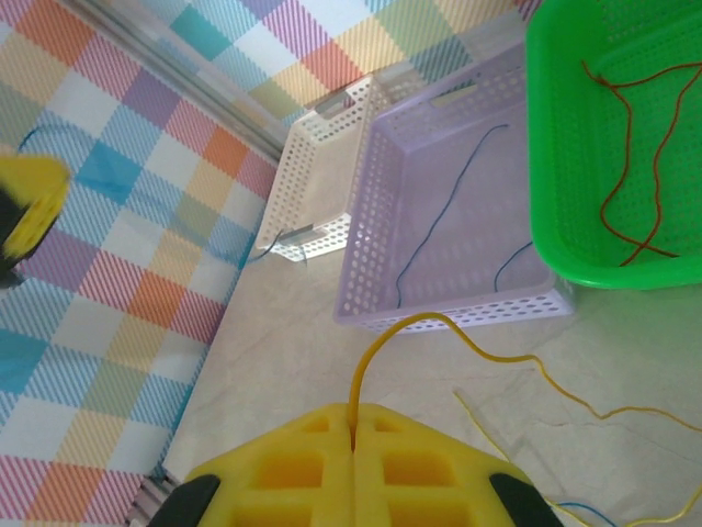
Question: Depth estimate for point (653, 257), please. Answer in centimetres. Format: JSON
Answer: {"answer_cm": 37.2}

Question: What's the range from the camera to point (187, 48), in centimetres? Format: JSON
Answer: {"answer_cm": 80.4}

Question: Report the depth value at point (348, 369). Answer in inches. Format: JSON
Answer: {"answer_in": 22.5}

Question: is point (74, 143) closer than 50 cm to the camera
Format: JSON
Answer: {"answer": false}

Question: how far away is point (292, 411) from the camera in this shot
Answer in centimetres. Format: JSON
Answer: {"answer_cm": 60.8}

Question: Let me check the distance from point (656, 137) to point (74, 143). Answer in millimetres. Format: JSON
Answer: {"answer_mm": 843}

